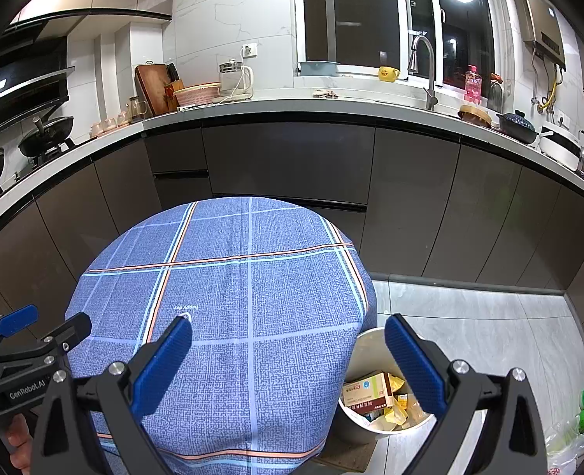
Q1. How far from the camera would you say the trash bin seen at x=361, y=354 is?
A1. About 40.8 centimetres from the camera.

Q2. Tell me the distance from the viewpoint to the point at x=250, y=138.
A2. 86.1 centimetres or so.

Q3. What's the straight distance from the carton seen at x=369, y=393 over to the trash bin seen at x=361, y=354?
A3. ~9.1 centimetres

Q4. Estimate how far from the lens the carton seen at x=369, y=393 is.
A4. It's about 38.7 centimetres away.

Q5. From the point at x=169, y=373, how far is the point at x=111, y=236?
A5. Around 106.0 centimetres.

